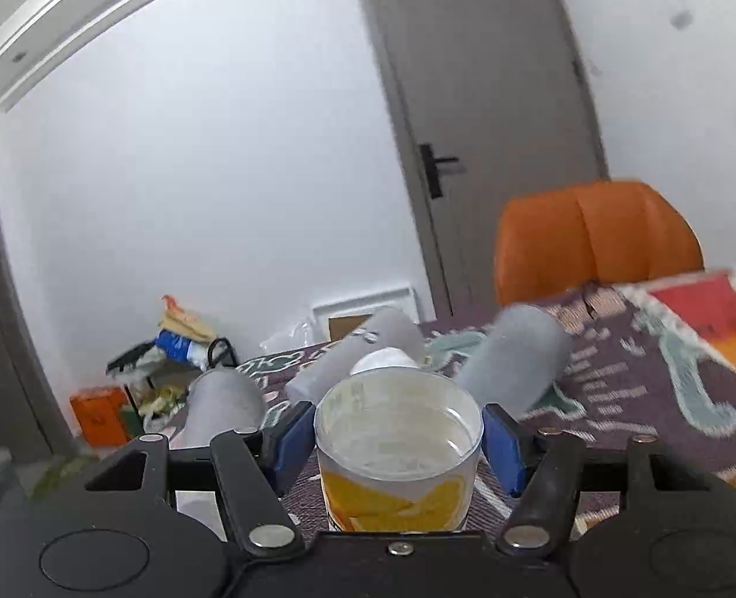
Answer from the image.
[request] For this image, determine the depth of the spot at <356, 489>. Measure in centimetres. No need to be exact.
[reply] About 11 centimetres.
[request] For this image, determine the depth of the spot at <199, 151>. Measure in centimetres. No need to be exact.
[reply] About 182 centimetres.
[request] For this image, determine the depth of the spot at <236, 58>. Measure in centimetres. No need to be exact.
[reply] About 170 centimetres.
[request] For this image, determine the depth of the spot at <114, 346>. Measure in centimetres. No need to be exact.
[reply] About 211 centimetres.
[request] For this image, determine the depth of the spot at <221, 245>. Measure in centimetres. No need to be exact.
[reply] About 192 centimetres.
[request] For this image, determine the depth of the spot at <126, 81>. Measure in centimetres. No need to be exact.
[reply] About 176 centimetres.
